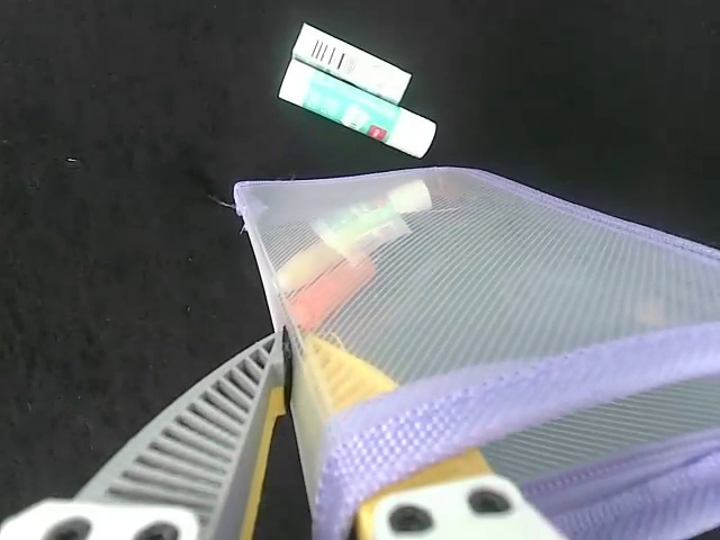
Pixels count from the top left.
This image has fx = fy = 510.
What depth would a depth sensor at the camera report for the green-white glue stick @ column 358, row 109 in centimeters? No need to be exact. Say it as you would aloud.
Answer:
twenty-nine centimetres
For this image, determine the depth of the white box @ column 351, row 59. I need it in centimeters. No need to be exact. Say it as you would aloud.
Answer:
twenty-eight centimetres
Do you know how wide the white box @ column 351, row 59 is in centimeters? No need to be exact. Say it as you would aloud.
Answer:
two centimetres
